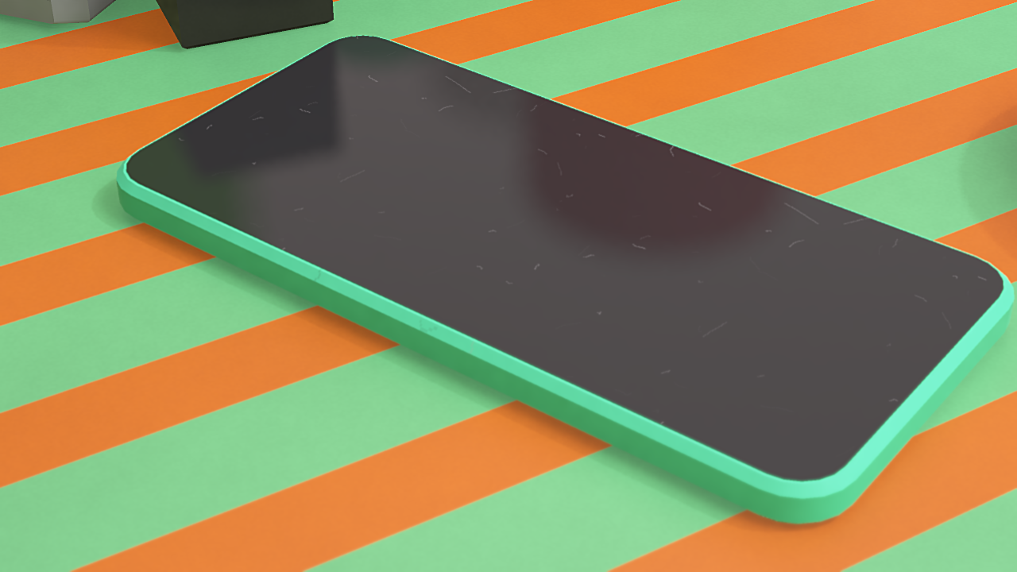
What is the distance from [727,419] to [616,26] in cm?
14.7

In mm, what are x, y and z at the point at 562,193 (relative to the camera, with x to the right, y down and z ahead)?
(10, -17, 330)

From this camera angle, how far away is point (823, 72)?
384 millimetres

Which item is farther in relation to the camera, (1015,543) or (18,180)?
(18,180)

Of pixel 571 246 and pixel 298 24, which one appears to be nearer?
pixel 571 246

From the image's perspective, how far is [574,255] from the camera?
1.031 feet

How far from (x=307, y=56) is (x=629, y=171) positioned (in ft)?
0.257

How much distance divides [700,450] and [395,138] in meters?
0.104

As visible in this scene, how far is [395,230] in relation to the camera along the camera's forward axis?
1.052 ft

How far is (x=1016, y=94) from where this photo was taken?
0.377 metres

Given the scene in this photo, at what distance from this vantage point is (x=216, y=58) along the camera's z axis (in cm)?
39.0

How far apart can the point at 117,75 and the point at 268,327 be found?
3.90 inches

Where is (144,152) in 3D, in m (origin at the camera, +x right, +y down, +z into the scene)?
(-0.069, -0.025, 0.343)

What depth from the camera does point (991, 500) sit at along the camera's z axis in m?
0.275

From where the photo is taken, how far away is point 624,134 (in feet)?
1.140

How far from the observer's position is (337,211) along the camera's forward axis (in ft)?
1.068

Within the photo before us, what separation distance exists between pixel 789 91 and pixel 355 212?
105mm

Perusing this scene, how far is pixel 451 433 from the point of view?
28.8 centimetres

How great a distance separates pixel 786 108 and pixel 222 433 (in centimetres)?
14.6

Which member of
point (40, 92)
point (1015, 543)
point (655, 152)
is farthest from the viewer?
point (40, 92)

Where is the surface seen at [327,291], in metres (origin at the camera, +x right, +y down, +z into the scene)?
(-0.031, 0.001, 0.310)

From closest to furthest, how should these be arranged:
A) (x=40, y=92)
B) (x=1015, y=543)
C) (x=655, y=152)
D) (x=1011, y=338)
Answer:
(x=1015, y=543) < (x=1011, y=338) < (x=655, y=152) < (x=40, y=92)
